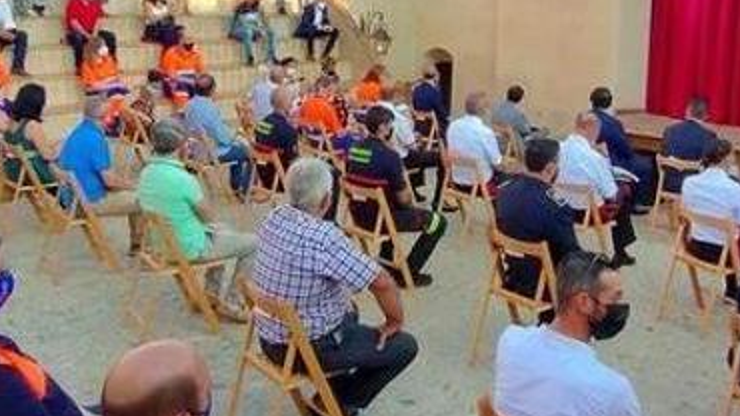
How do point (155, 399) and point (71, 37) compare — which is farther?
point (71, 37)

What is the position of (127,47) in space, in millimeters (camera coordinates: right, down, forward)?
(-2813, -1857, 12692)

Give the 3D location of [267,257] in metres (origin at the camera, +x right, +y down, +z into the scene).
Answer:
(-0.41, 0.20, 4.34)

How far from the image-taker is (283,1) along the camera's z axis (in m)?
14.4

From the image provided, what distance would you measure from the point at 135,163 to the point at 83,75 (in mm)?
1688

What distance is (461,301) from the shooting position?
6.65 meters

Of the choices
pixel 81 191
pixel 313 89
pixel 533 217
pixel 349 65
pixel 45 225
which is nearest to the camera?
pixel 533 217

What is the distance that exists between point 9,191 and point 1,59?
306 centimetres

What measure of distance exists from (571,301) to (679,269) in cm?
471

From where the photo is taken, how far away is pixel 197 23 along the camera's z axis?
13622mm

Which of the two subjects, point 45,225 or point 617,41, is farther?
point 617,41

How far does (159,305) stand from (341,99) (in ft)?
15.7

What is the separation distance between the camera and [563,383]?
296 cm

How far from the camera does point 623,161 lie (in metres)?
8.64

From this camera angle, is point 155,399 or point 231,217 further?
point 231,217

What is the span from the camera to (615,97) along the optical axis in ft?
37.3

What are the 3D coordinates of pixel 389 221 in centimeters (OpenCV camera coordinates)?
(12, 9, 667)

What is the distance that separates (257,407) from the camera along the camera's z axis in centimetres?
485

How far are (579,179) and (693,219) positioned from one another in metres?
1.14

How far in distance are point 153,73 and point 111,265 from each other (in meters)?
5.43

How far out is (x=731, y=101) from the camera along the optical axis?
419 inches

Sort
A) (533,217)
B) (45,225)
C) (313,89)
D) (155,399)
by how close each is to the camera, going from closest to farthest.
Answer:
(155,399), (533,217), (45,225), (313,89)

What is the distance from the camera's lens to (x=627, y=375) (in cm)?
532
